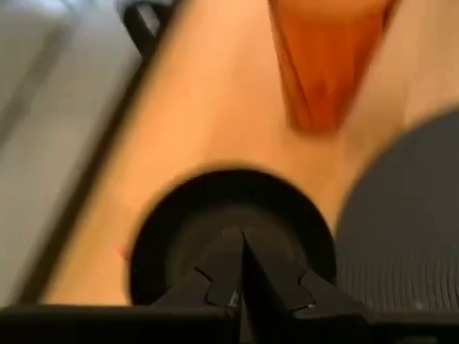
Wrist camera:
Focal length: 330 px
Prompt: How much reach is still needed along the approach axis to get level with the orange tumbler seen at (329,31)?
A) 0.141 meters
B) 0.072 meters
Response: A) 0.141 meters

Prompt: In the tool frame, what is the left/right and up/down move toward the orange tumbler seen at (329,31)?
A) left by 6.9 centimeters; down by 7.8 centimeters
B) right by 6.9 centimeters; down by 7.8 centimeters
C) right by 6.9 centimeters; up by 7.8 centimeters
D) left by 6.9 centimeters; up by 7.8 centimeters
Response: C) right by 6.9 centimeters; up by 7.8 centimeters

